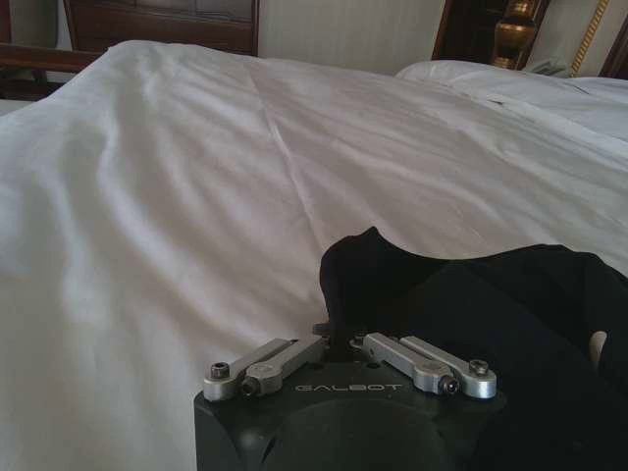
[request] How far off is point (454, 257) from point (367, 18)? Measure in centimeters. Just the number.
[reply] 328.2
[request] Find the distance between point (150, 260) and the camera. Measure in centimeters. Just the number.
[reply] 27.2
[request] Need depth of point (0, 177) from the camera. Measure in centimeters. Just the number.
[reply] 34.0
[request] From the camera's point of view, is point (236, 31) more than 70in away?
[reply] Yes
